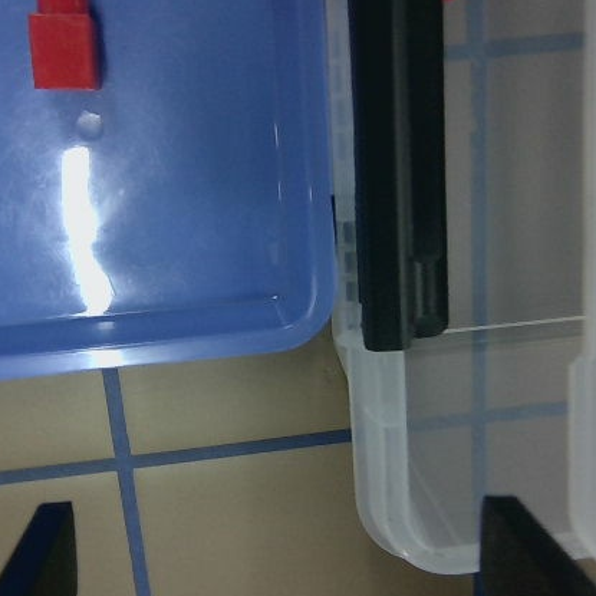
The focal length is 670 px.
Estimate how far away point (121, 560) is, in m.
0.455
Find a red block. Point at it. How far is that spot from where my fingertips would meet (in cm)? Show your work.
Where the fingertips would meet: pixel (273, 514), depth ≈ 16.0 cm
Red block: pixel (63, 35), depth ≈ 34.0 cm
Forward = object depth - fingertip depth = 34.0 - 16.0 = 18.0 cm
Right of the fingertips ≈ -9.3 cm
Down from the fingertips ≈ -18.0 cm
Straight-line distance = √(forward² + right² + down²) = √(18.0² + (-9.3)² + (-18.0)²) = 27.1 cm
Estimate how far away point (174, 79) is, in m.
0.378
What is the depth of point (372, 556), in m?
0.469
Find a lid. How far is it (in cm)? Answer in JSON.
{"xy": [134, 221], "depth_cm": 39.6}
